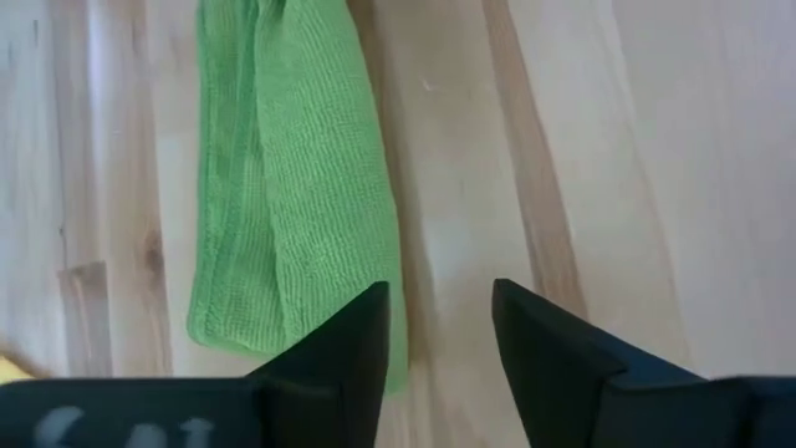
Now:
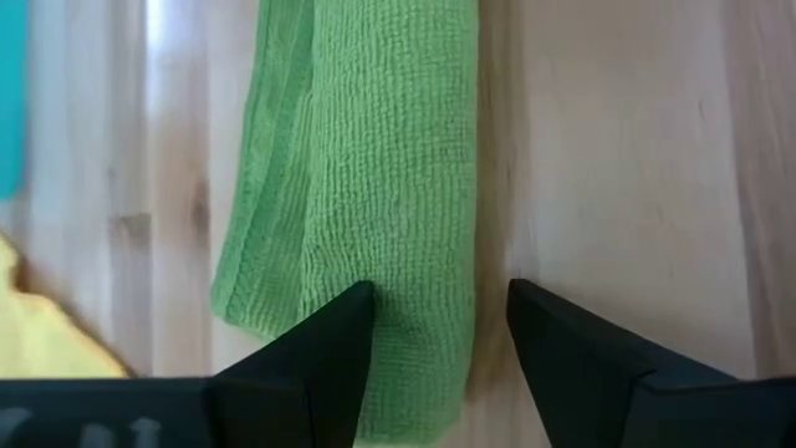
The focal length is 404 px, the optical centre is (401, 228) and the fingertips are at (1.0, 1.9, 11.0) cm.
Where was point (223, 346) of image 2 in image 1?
[184, 372]
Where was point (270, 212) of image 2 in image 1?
[231, 247]
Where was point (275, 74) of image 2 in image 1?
[220, 145]
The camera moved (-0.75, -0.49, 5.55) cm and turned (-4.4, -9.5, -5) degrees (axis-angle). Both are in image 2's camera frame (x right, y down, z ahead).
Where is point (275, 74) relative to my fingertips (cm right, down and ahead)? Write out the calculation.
Same point in image 1: (220, 145)
Lens distortion: small
With the camera's turn undone = (220, 145) rotated by (4.4, 9.5, 5) degrees = (302, 106)
Parallax in y = 106 - 74 = 32 px
Pixels from centre = 106 - 228 = -122 px
Depth = (focal length * move down - pixels from centre * move ahead) / parallax = (404 * (-0.49) - (-122) * 5.55) / 32 = (-197.96 - (-677.1)) / 32 = 479.14 / 32 = 15.0 cm
Right of the camera = (x - centre x) * depth / focal length = (275 - 401) * 15.0 / 404 = -4.7 cm
Down from the camera = (y - centre y) * depth / focal length = (74 - 228) * 15.0 / 404 = -5.7 cm
Offset = (right, down, depth) - fingertips = (-4.7, -5.7, 15.0) - (1.0, 1.9, 11.0) = (-5.7, -7.6, 4.0) cm
If I closed now, would that point be between the fingertips? no
